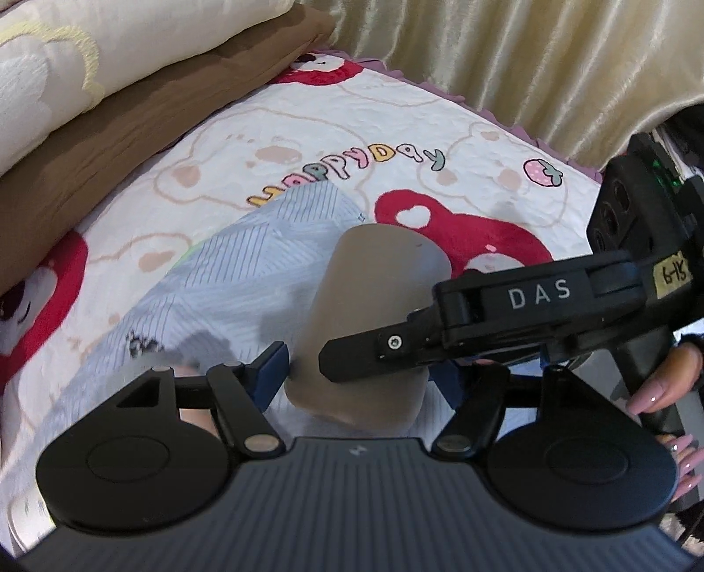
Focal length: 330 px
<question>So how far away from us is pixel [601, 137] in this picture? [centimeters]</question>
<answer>51.2 cm.</answer>
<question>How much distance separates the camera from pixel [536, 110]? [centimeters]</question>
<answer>60.5 cm.</answer>
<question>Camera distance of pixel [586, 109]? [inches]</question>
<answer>19.6 in.</answer>
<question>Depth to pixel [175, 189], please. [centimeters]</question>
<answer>29.7 cm.</answer>
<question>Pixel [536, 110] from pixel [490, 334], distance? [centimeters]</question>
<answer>75.8 cm.</answer>
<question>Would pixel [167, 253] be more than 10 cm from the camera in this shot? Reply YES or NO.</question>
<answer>YES.</answer>
